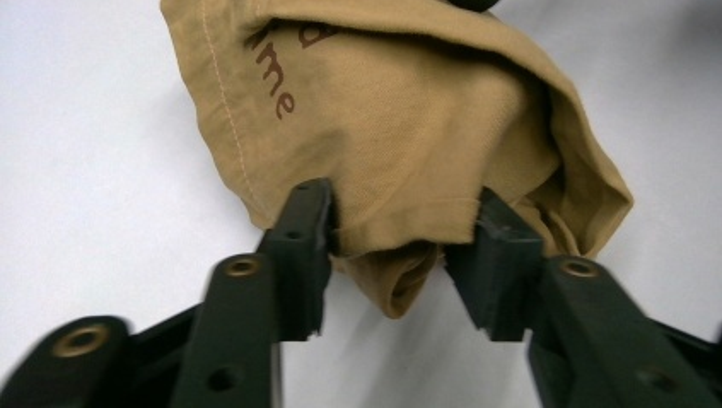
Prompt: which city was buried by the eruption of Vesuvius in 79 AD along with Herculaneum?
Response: Pompeii was buried in that eruption.

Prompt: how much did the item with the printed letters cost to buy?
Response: Can't tell its price from the photo.

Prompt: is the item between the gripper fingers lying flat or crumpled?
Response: It's crumpled and folded over itself.

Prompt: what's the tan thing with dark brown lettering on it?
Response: a piece of fabric

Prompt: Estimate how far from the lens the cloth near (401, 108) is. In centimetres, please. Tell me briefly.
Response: Looks like 9.0 centimetres.

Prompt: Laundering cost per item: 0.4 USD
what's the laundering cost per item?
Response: 0.4 USD

